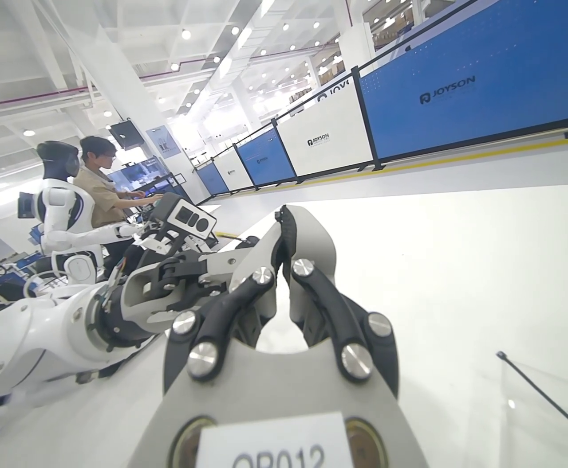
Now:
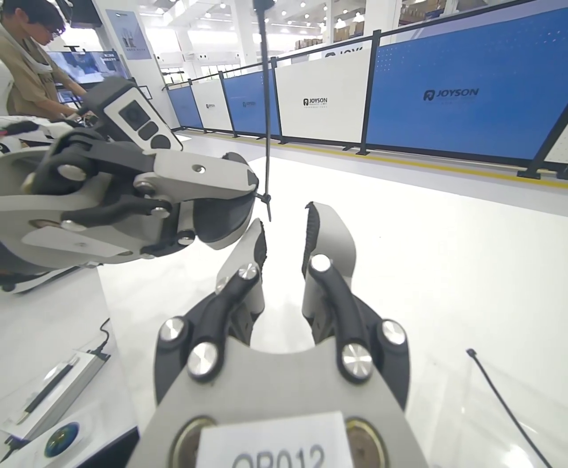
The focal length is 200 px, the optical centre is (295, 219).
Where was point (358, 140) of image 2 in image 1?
[370, 158]
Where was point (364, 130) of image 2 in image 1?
[372, 147]
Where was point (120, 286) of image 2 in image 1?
hidden
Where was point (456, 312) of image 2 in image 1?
[490, 317]
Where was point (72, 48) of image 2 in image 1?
[127, 164]
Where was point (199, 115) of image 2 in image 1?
[224, 182]
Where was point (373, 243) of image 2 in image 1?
[394, 262]
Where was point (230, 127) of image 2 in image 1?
[250, 183]
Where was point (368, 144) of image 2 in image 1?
[382, 159]
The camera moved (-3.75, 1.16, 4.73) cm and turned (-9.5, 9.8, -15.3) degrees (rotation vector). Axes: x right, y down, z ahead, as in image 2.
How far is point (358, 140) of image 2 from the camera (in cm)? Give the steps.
Same point in image 1: (370, 158)
Lens distortion: small
With the camera's turn undone = (370, 158) rotated by (9.5, -9.8, 15.3) degrees = (354, 143)
Disparity in x = 354 - 358 = -4 px, too small to triangulate
Depth ≈ 218.6 cm
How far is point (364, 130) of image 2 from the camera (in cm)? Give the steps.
Same point in image 1: (372, 147)
Lens distortion: small
With the camera's turn undone = (372, 147) rotated by (9.5, -9.8, 15.3) degrees = (359, 132)
Disparity in x = 359 - 364 = -5 px, too small to triangulate
Depth ≈ 207.1 cm
